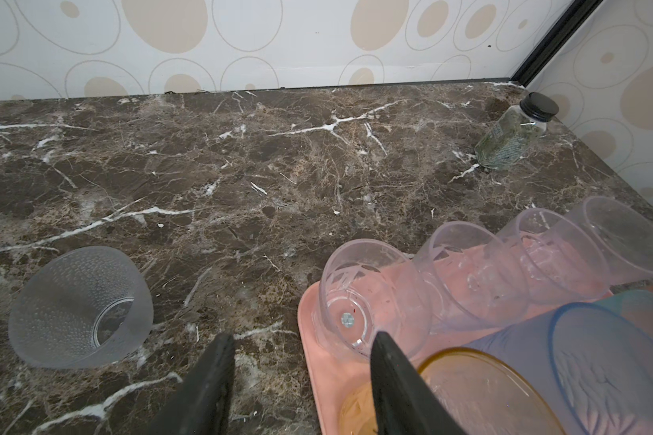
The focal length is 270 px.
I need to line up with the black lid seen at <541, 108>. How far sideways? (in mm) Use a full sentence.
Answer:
Centering the tool tip on the black lid seen at <541, 108> calls for a sideways translation of 318 millimeters right.
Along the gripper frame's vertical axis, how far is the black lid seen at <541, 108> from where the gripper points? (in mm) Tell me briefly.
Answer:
You'd move 28 millimeters up.
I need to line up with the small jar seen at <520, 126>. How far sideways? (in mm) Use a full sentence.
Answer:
Centering the tool tip on the small jar seen at <520, 126> calls for a sideways translation of 307 millimeters right.
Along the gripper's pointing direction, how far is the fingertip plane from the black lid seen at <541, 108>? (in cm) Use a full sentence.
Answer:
The remaining forward travel before the fingers are even with the black lid seen at <541, 108> is 29.5 centimeters.
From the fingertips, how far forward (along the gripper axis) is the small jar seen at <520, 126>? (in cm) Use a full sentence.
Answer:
Along where the gripper points, the separation between its tips and the small jar seen at <520, 126> is 30.6 centimeters.
